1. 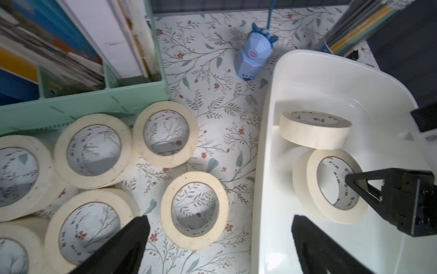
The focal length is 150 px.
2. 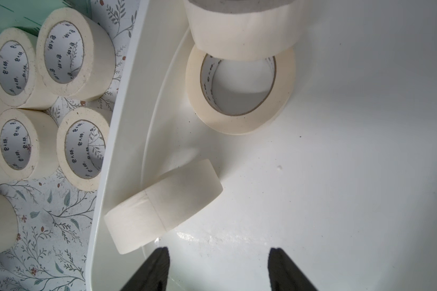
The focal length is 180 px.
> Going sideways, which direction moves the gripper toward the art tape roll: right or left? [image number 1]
Right
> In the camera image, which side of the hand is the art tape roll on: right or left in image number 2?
Left
